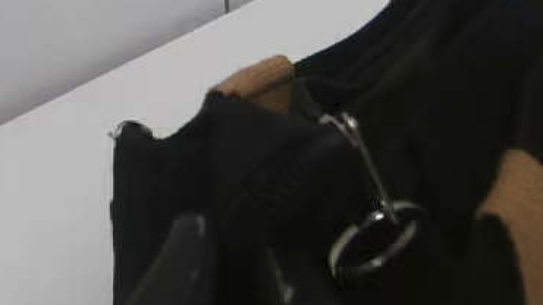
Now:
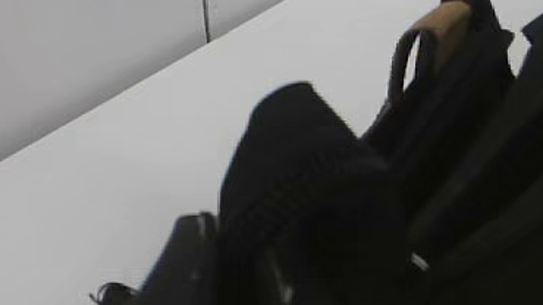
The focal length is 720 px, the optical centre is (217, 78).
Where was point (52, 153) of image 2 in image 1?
[76, 107]
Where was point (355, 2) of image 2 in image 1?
out of view
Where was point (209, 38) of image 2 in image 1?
[229, 10]
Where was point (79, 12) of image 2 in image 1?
out of view
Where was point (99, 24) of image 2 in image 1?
out of view
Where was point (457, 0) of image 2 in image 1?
out of view
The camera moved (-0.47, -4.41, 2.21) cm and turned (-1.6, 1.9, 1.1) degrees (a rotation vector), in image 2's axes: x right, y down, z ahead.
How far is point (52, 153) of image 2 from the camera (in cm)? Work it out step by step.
In image 1: (76, 107)
Lens distortion: small
Corrected for the turn = (76, 107) rotated by (1.6, -1.9, -1.1) degrees = (52, 90)
Disparity in y = 90 - 153 = -63 px
Pixels from centre = 90 - 78 = 12 px
Depth = (focal length · move down - pixels from centre · move ahead) / disparity = (720 · (-4.41) - 12 · 2.21) / (-63) = (-3175.2 - 26.52) / (-63) = -3201.72 / (-63) = 50.8 cm
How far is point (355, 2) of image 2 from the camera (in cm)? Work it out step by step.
In image 1: out of view, so can't triangulate
Estimated depth ≈ 62.8 cm
